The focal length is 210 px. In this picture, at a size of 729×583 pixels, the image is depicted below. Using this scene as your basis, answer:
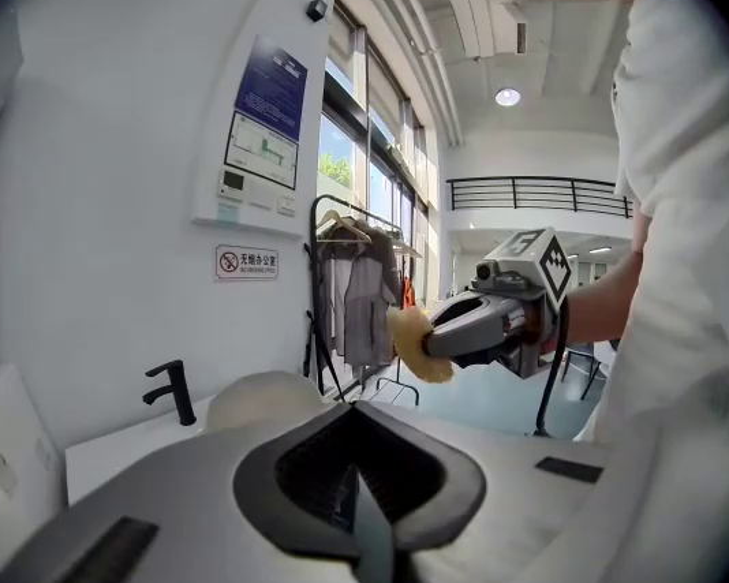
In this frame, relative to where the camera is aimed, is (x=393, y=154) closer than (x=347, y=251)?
No

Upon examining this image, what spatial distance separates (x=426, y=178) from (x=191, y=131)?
4.43 meters

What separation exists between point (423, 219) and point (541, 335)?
13.264 feet

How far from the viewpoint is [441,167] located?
13.775 feet

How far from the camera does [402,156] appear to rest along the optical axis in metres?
2.48

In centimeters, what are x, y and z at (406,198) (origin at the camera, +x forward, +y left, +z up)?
(301.7, -65.2, 143.7)

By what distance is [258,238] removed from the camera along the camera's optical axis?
26.82 inches

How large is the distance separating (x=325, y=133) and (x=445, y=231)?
145.36 inches

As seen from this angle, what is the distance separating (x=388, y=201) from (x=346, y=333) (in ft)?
6.46

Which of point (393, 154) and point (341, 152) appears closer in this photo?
point (341, 152)

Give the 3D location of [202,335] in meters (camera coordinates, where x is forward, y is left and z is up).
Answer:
(0.517, 0.493, -0.133)

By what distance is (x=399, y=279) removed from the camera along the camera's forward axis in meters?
1.06

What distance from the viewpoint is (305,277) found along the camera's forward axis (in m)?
0.87

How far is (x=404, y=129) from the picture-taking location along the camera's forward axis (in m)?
3.07

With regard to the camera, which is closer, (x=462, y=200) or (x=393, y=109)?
(x=393, y=109)

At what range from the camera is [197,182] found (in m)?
0.44

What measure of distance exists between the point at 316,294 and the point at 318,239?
0.964ft

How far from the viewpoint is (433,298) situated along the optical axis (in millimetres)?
4018

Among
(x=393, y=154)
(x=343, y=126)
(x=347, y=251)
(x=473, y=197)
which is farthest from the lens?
(x=473, y=197)

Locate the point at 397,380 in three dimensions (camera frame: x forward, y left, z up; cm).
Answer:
(187.6, -32.8, -85.4)

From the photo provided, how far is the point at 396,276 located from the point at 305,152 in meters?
0.72

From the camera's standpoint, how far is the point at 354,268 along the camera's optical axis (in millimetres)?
1048

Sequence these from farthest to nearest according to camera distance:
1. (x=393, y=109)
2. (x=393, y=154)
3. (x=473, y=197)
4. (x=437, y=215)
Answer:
1. (x=473, y=197)
2. (x=437, y=215)
3. (x=393, y=109)
4. (x=393, y=154)
